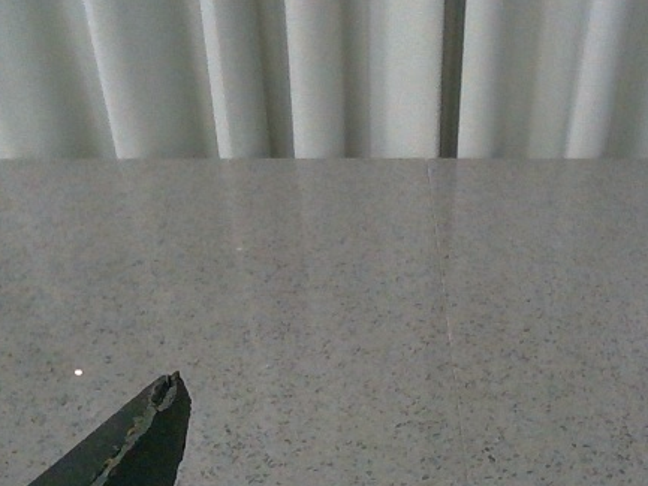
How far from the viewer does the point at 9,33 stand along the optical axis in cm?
62.8

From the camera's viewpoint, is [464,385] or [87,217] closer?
[464,385]

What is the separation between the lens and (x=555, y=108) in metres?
0.643

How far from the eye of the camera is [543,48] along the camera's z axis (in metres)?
0.618

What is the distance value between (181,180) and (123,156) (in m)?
0.098

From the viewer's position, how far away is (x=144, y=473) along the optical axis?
0.276 feet

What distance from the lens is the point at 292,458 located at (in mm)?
295

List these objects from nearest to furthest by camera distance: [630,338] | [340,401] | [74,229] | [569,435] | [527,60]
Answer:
[569,435], [340,401], [630,338], [74,229], [527,60]

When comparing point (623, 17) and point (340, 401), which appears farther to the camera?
point (623, 17)

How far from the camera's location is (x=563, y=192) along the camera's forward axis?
56.4cm

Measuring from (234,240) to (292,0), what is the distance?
0.840 ft

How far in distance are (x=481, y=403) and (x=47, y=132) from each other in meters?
0.582

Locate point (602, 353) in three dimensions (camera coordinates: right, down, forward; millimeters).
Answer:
(170, 68, 351)

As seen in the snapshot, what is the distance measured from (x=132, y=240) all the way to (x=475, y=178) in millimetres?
334

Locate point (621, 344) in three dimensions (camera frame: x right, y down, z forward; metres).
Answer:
(0.186, 0.064, 0.359)

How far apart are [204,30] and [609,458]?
20.81 inches

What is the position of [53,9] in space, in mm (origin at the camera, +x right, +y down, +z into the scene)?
(-280, -242, 638)

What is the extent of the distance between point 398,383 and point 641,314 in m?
0.179

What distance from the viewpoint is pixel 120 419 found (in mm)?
85

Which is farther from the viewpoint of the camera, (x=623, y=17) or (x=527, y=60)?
(x=527, y=60)

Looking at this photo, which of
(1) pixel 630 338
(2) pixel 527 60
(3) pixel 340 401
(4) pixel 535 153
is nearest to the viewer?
(3) pixel 340 401

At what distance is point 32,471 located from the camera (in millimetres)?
296

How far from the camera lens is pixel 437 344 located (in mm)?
368
